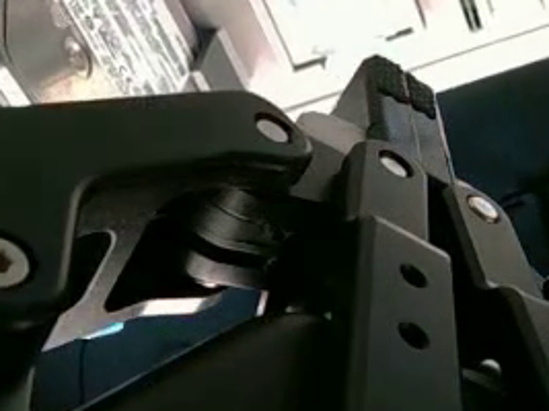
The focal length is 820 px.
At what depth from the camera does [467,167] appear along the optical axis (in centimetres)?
133.0

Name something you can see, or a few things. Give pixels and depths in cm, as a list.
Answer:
- disk [81, 21]: 26.6 cm

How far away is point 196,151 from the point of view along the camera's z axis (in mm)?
102

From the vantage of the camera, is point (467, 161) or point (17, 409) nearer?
point (17, 409)

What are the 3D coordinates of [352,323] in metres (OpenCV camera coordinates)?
(0.008, 0.012, 0.083)

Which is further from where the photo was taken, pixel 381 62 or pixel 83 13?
pixel 83 13

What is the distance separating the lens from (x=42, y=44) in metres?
0.244

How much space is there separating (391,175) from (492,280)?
2.1 cm

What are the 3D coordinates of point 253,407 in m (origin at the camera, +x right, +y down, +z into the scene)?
(-0.002, 0.019, 0.077)

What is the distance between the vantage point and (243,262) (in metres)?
0.113

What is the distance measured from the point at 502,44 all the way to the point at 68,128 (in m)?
0.299

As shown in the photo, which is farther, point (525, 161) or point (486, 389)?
point (525, 161)

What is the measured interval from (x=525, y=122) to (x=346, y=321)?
4.133 ft

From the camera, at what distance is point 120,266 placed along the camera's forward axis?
103 millimetres

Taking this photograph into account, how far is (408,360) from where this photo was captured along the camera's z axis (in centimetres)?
8.1

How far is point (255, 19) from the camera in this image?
1.177 ft

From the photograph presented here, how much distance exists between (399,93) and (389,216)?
0.161ft

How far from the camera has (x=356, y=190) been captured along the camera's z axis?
0.360 ft
